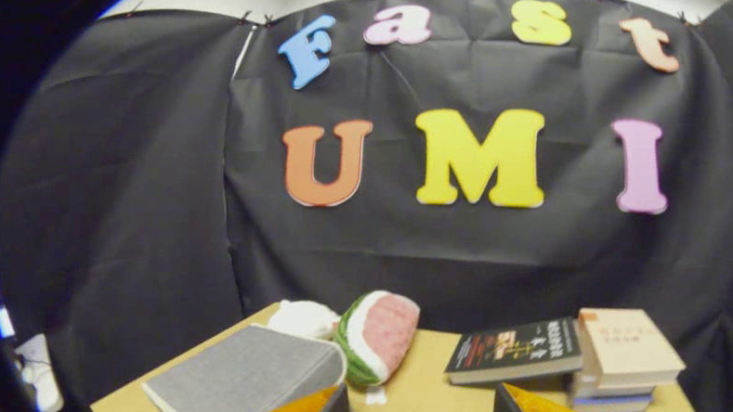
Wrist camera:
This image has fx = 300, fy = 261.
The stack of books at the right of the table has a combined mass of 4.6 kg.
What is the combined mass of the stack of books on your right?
The stack of books on the right has a combined mass of 4.6 kg.
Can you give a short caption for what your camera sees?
Books and plush on a table
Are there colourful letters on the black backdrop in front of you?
Yes, there are colourful letters on the black backdrop.
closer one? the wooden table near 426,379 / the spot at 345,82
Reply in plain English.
The wooden table near 426,379 is nearer.
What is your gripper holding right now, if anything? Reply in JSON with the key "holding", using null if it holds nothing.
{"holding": null}
